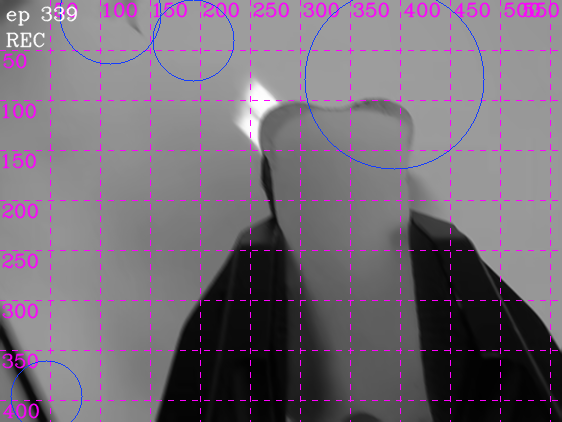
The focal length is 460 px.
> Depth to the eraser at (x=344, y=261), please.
The camera is 9.3 cm from the eraser at (x=344, y=261).
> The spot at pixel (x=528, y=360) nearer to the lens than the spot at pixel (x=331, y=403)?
Yes.
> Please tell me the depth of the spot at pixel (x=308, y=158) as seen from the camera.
The depth is 9.7 cm.
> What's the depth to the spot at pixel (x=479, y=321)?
The camera is 6.6 cm from the spot at pixel (x=479, y=321).
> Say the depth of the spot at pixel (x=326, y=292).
Maybe 9.2 cm.
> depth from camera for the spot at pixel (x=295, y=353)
Looks like 9.2 cm.
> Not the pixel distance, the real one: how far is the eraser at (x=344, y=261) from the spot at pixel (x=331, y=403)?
Roughly 2.7 cm in a straight line.
